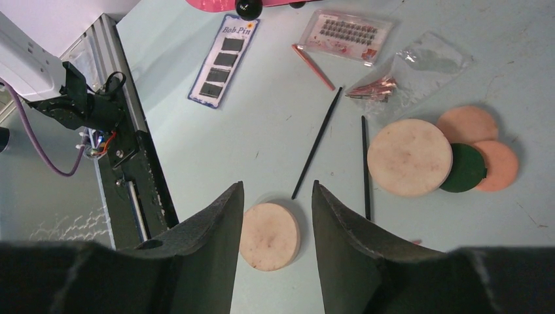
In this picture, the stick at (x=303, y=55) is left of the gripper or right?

Looks like right.

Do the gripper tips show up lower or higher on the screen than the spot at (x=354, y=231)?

In the image, the gripper tips appear higher than the spot at (x=354, y=231).

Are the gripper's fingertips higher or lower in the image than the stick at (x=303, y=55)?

The gripper's fingertips are lower in the image.

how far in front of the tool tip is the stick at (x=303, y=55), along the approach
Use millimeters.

That'd be 299 millimeters.

